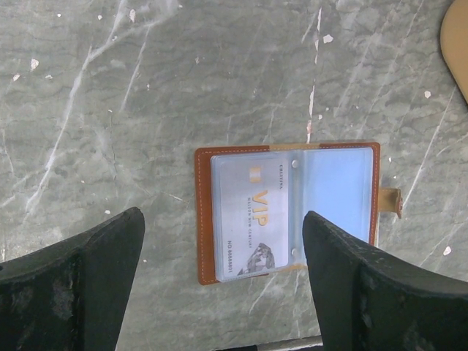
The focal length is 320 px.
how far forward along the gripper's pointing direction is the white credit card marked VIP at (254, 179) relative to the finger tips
2.5in.

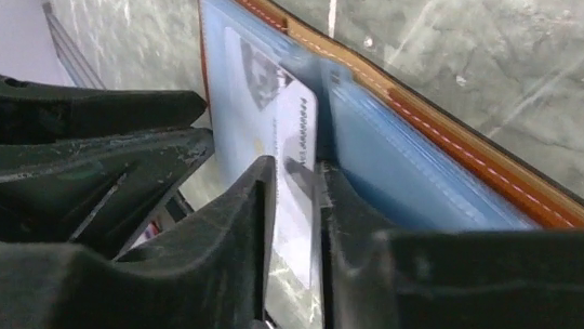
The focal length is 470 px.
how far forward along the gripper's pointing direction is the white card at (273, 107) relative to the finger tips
0.7in.

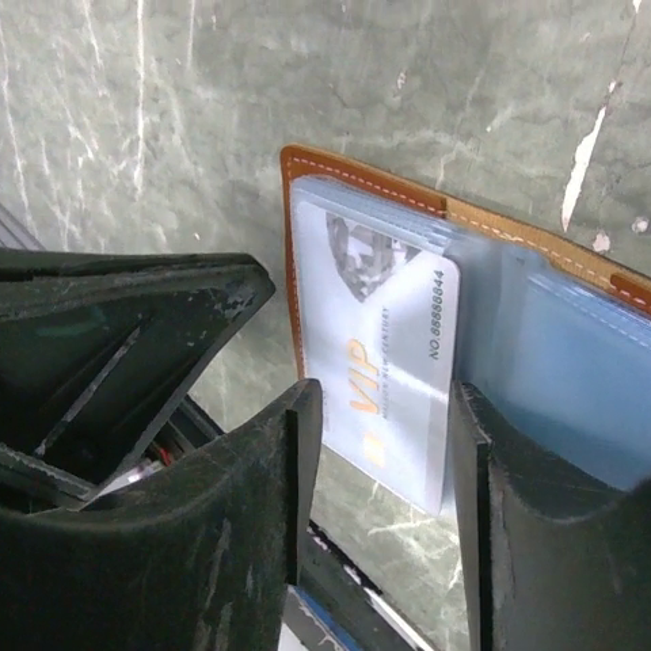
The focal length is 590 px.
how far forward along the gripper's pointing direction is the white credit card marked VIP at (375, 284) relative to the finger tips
0.8in.

